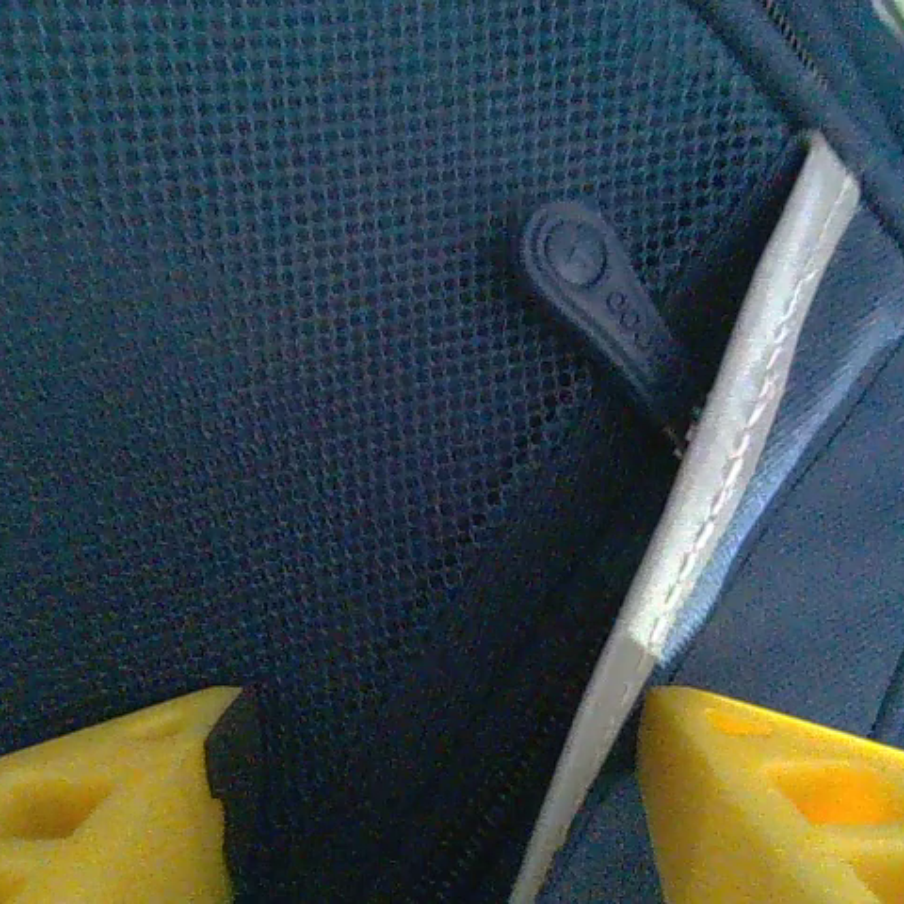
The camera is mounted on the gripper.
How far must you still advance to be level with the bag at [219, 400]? Roughly 1.1 centimetres ahead of the tips.
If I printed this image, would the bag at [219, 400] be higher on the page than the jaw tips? Yes.
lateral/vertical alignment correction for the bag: Shift 2.7 centimetres to the left and 4.0 centimetres up.
